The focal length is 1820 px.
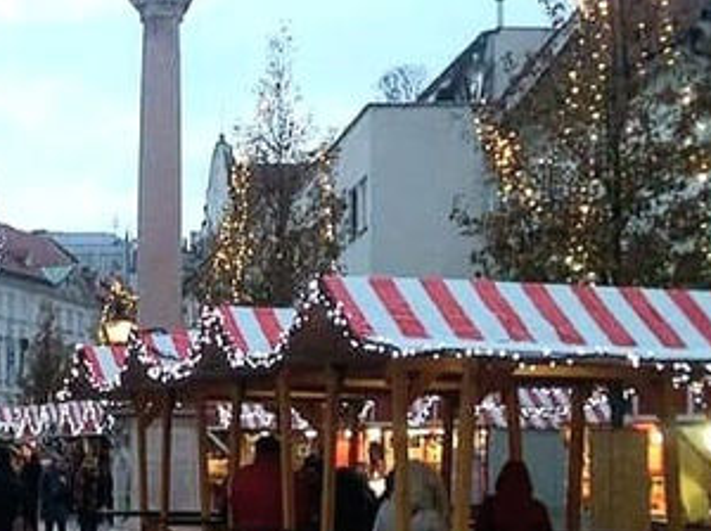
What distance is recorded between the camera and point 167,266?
25.2 metres

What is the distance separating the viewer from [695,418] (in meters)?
19.7

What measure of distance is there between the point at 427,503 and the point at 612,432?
3.69 m

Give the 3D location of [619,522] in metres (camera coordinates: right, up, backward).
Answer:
(2.23, -2.17, -15.44)

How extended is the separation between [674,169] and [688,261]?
4.15 ft

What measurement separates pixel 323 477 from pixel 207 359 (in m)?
2.08

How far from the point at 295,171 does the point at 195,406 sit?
20.2m

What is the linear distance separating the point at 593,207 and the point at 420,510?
1155 centimetres

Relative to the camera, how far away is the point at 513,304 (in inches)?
440

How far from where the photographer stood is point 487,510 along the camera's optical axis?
12.4 meters

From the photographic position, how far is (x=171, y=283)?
82.7ft

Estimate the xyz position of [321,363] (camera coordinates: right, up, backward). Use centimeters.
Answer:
(-25, -71, -1319)

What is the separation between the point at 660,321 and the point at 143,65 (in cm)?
1497

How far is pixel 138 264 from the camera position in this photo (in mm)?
25406

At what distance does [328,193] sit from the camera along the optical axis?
1603 inches

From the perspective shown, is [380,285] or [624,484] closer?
[380,285]

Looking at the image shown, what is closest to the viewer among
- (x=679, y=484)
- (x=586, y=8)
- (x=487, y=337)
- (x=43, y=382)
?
(x=487, y=337)

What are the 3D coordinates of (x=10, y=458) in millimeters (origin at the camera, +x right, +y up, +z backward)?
(-3047, -1706, -15909)

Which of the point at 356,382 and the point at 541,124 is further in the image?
the point at 541,124

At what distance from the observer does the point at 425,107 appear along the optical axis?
50.8 meters

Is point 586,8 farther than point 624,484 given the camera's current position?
Yes

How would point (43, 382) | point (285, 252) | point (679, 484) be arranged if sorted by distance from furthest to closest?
1. point (43, 382)
2. point (285, 252)
3. point (679, 484)

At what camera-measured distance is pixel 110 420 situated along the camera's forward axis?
27.9m
